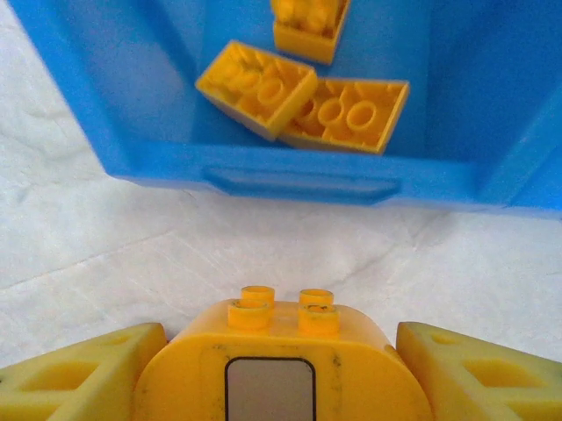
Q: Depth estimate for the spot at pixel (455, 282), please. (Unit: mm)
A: 174 mm
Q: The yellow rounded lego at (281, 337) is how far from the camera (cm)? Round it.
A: 7 cm
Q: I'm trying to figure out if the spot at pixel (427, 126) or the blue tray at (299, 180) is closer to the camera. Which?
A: the blue tray at (299, 180)
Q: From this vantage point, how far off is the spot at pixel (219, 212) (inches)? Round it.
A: 7 in
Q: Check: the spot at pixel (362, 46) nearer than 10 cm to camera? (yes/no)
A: no
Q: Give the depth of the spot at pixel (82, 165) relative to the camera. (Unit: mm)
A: 195 mm
